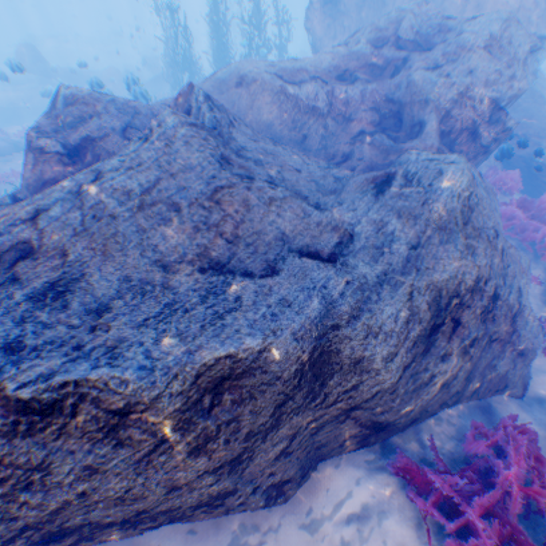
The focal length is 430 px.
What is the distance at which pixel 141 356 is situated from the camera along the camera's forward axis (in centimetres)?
339

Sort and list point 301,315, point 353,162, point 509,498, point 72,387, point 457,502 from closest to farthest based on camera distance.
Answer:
point 72,387
point 301,315
point 457,502
point 509,498
point 353,162

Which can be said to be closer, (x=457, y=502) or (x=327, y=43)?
(x=457, y=502)

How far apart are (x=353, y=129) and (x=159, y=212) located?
5.99 meters

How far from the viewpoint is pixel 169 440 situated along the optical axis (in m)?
3.58

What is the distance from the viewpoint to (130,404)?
3.36m

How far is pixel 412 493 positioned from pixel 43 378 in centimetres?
375

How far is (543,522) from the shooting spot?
4603 mm

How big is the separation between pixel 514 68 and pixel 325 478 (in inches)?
378

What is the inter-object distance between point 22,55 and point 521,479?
118 ft

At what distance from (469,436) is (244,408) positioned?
320 centimetres

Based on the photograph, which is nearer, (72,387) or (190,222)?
(72,387)

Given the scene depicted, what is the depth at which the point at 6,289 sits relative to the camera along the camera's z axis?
160 inches

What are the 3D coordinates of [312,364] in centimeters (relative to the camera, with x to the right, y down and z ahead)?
(39, 89, 404)

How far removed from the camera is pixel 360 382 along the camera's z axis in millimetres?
4180

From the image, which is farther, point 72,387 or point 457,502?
point 457,502

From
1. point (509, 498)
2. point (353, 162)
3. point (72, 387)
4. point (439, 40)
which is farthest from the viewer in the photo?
point (439, 40)

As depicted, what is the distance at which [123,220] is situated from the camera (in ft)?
15.3

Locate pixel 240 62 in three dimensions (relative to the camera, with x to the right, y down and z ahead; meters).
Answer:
(-0.69, -4.80, 10.46)

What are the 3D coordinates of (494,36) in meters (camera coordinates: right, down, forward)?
(4.90, -5.16, 9.42)

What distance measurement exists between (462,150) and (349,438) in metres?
7.12

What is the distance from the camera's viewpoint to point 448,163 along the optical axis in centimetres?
566

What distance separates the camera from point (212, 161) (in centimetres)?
528
